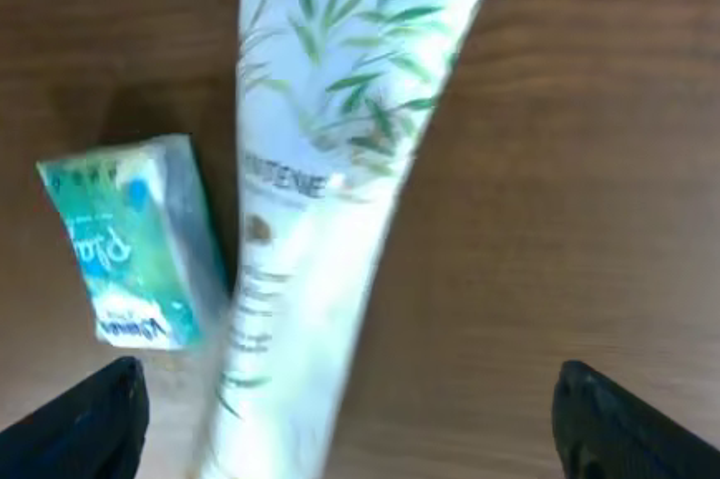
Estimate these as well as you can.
Would a finger opening of 1 in be wide enough for the green packet? (yes/no) no
which direction does the green packet have to move sideways to be centered in the pic? right
